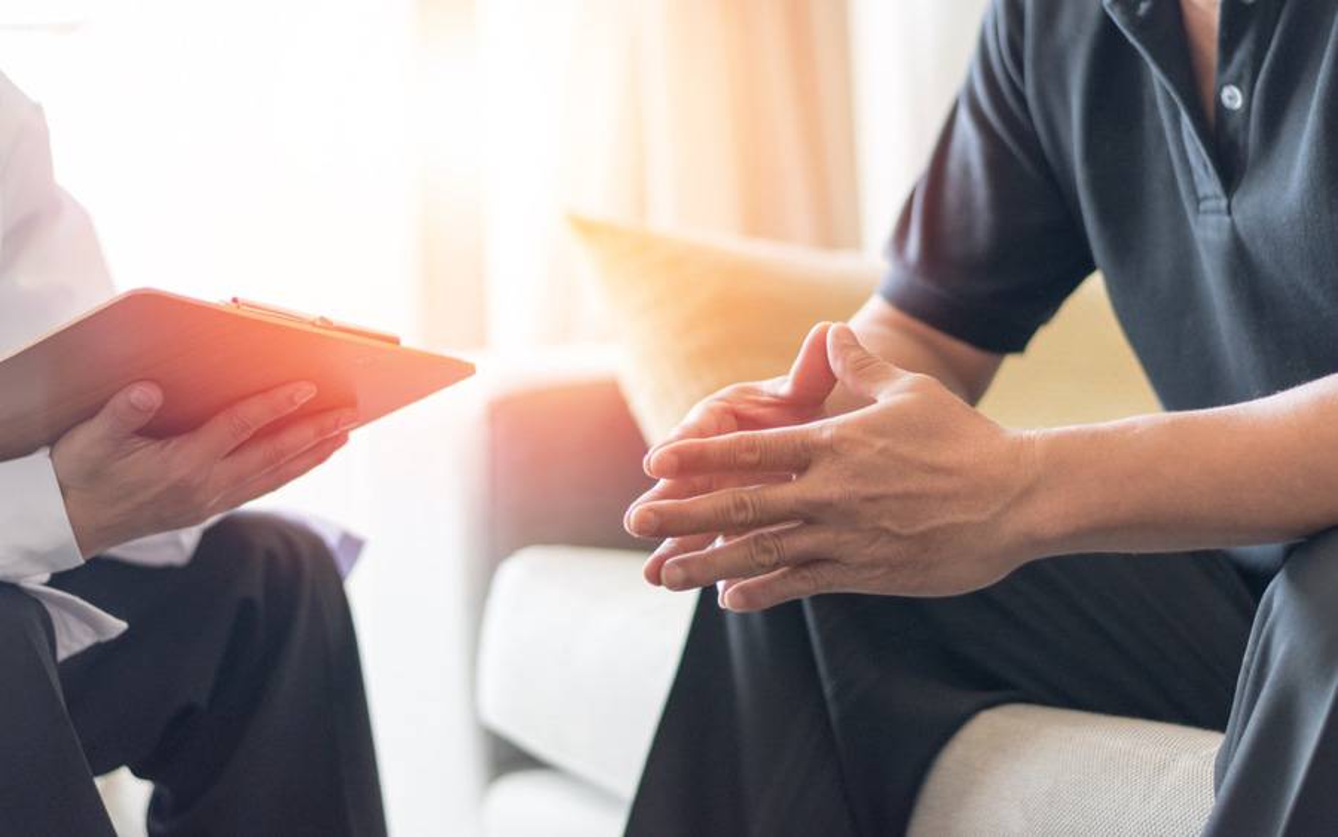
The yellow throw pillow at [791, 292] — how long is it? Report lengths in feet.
1.4 feet.
